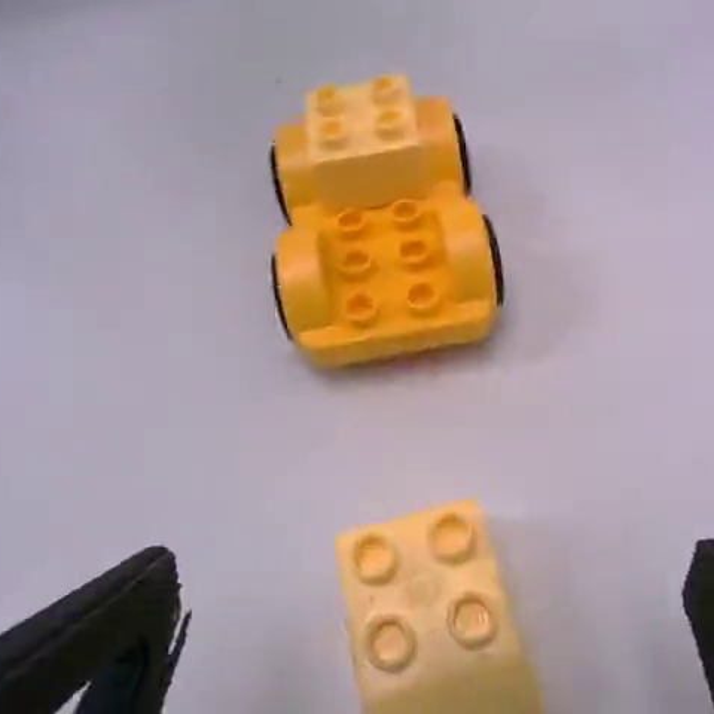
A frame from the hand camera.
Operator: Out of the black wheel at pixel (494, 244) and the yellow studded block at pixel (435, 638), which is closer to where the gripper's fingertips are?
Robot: yellow studded block
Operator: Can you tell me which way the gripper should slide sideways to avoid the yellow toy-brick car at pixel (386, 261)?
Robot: right
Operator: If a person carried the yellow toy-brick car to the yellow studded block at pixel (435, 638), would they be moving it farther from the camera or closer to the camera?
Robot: closer
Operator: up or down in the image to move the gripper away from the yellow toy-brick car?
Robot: down
